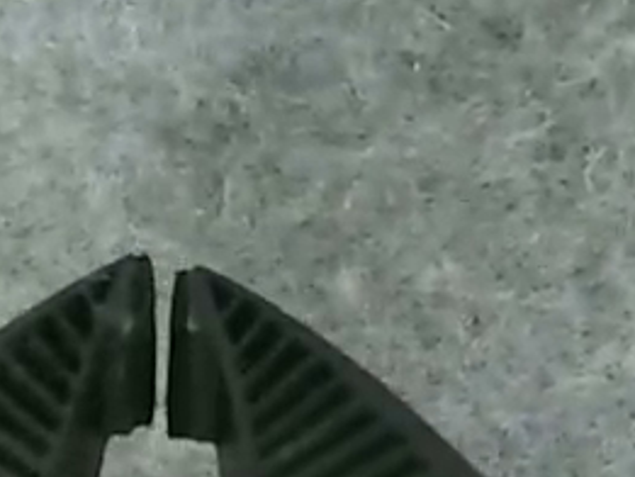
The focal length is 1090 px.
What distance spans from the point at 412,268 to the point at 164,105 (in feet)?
0.135

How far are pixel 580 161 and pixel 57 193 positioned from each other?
0.072m

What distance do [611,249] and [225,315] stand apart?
2.49 inches

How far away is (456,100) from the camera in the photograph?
0.150 meters

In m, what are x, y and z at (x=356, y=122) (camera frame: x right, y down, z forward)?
(0.005, -0.016, 0.149)

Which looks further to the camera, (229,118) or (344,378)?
(229,118)

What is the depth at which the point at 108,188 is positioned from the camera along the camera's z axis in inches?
5.72

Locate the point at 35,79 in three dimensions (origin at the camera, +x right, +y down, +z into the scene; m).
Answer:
(-0.037, -0.021, 0.141)

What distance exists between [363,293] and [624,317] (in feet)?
0.124

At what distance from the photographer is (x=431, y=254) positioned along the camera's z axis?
154mm

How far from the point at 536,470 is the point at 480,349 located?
2.0 cm

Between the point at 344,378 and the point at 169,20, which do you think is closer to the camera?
the point at 344,378

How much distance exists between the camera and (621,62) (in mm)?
153

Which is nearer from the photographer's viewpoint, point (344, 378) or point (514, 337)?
point (344, 378)

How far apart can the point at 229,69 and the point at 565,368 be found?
0.209 ft

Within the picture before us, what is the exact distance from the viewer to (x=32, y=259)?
14.6 cm

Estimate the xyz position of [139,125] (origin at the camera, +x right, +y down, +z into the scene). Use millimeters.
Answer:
(-24, -15, 144)

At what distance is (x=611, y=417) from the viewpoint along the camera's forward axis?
16.3cm

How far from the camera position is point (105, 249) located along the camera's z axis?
147 millimetres

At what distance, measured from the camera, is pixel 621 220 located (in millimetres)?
158

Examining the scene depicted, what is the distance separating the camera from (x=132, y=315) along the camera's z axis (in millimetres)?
118
